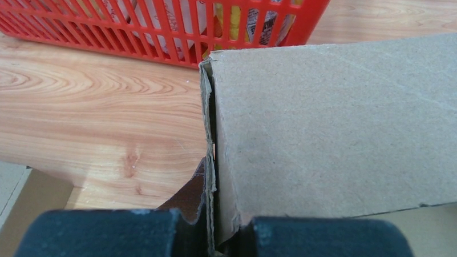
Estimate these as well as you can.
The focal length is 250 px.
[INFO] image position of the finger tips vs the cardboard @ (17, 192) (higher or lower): higher
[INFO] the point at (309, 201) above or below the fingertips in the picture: below
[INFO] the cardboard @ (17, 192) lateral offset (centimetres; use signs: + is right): -15.4
